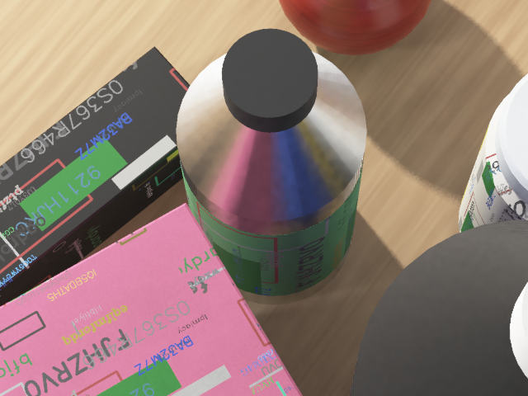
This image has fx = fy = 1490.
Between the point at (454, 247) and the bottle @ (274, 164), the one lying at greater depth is the bottle @ (274, 164).
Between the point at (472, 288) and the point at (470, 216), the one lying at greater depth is the point at (470, 216).
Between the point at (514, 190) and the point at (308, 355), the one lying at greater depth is the point at (308, 355).
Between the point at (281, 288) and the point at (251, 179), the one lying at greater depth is the point at (281, 288).
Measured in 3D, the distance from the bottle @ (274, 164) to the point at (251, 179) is 1.0 cm.
